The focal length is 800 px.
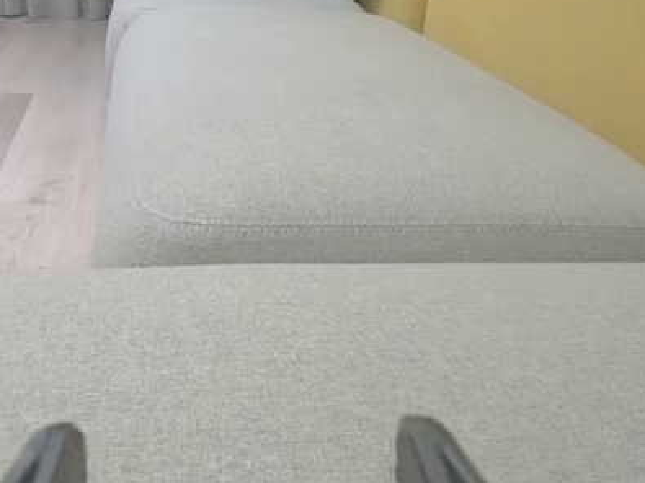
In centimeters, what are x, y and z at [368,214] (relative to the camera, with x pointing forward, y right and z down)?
(69.3, 3.7, -2.1)

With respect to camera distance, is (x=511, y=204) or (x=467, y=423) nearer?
(x=467, y=423)

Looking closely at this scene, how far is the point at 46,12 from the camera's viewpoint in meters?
3.634

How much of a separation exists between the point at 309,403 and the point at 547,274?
237mm

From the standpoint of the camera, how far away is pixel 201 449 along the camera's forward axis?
1.008ft

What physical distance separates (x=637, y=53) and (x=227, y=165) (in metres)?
0.528

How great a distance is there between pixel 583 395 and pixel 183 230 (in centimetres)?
38.2

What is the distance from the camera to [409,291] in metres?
0.475

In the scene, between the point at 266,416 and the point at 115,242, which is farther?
the point at 115,242

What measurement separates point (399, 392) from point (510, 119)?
2.082 ft

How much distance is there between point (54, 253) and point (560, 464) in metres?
1.180

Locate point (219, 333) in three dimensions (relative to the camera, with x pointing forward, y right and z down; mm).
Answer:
(399, -52, 46)

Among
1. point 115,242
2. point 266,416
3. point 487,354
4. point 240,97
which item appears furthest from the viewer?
point 240,97

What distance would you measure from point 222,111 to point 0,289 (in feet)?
1.482

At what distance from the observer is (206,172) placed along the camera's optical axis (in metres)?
0.720

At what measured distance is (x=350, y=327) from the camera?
415mm

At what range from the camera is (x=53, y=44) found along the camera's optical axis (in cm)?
308.3

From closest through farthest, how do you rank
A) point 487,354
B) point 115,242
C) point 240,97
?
point 487,354 → point 115,242 → point 240,97

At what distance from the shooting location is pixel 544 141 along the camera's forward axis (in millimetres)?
866

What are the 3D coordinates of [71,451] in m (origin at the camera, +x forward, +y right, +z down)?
(0.093, -0.031, 0.025)

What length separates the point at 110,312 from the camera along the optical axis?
418 mm

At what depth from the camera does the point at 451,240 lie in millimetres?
702
